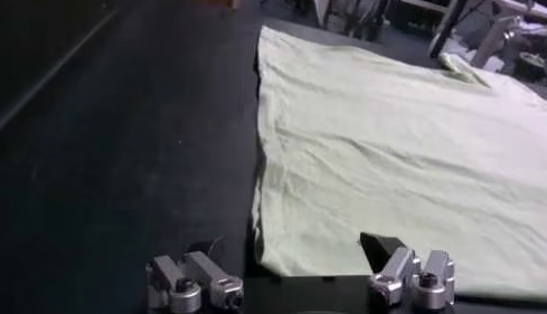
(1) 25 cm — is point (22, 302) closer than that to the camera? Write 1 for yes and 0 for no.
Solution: 1
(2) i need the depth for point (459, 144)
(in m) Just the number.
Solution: 0.436
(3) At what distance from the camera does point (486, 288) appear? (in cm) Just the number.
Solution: 26.3
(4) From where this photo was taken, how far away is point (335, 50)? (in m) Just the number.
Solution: 0.573
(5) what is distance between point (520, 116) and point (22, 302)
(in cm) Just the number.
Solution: 63.8
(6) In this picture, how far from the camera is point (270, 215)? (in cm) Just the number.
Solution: 27.3
